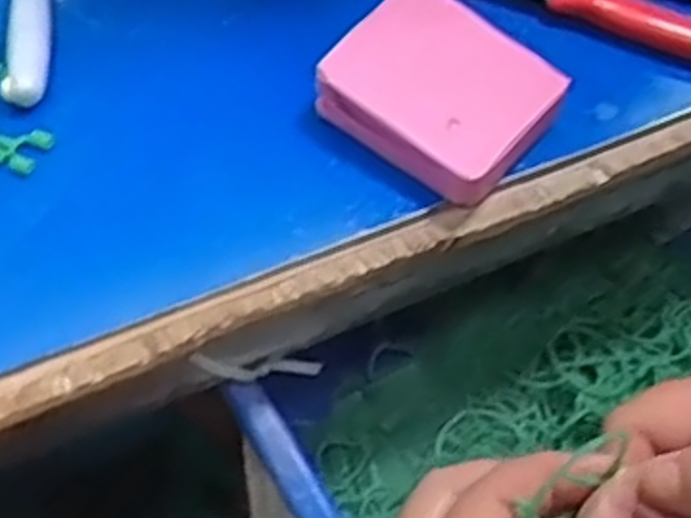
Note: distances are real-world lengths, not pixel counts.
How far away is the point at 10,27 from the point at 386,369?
208 mm

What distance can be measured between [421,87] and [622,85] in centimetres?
8.4

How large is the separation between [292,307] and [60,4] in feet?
0.53

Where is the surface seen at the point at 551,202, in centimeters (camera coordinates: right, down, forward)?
(7.1, -2.0, 39.3)

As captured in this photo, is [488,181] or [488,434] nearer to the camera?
[488,181]

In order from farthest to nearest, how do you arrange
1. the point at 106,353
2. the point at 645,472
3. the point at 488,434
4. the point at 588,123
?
the point at 488,434 → the point at 588,123 → the point at 106,353 → the point at 645,472

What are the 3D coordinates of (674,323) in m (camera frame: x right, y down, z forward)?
(0.139, 0.027, 0.485)

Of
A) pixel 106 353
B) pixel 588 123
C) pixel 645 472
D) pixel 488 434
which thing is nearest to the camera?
pixel 645 472

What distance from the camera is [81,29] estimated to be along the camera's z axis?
43.0 centimetres

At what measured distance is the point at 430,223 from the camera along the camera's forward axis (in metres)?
0.38

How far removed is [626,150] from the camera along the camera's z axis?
39.8 centimetres

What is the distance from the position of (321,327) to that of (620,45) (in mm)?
151

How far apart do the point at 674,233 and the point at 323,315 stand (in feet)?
0.72

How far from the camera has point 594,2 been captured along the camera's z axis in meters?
0.42

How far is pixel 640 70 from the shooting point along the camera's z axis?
0.41m

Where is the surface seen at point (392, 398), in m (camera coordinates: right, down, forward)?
(0.020, 0.059, 0.478)

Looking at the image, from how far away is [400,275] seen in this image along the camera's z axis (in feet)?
1.28

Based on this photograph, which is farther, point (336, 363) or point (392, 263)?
point (336, 363)

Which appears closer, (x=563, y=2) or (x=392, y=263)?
(x=392, y=263)

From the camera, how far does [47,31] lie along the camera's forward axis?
42.2cm

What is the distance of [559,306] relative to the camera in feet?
1.62

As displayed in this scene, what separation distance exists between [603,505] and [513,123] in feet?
0.44

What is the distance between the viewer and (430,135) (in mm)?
375
